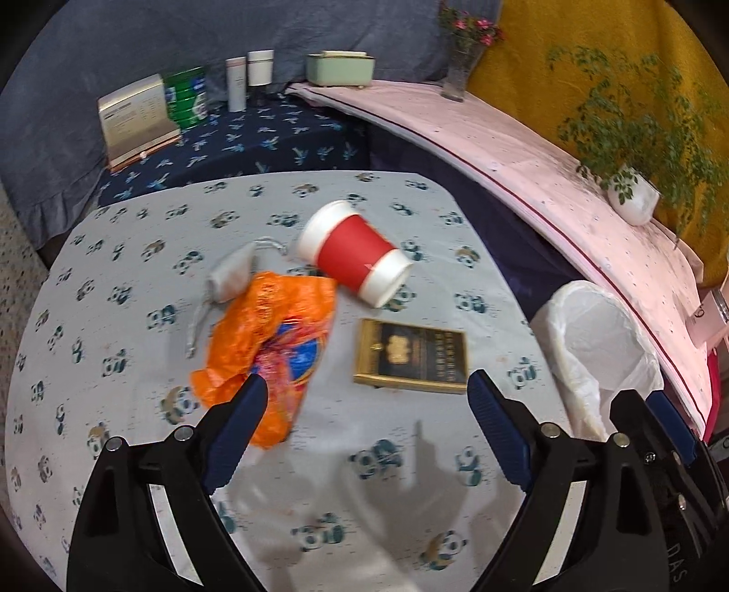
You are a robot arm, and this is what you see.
Question: Quick one: depth of point (155,166)? (Unit: cm) Leave out the unit.
Answer: 44.4

Question: how far apart point (155,166) and point (408,472)
(Unit: cm) Leave out the unit.
Answer: 70.4

Question: distance point (436,206) and point (227,160)
(Unit: cm) Leave out the unit.
Answer: 43.1

Question: Where along the depth axis is point (140,201), counting from the camera? (Unit: cm) Leave out the unit.
Answer: 32.7

Question: Distance of point (408,472) from the lens? (Unit: cm) Leave out the unit.
Answer: 17.0

Question: What's the distance to point (227,160) from the camera position? (Unit: cm) Leave out the unit.
Answer: 48.4

Question: I'd like to know the distance between point (198,212) and point (156,329). (Unit: cm) Leave out the unit.
Answer: 17.9

Question: From the camera, how far is point (198,212)? (Unit: cm) Leave out the unit.
Answer: 31.3

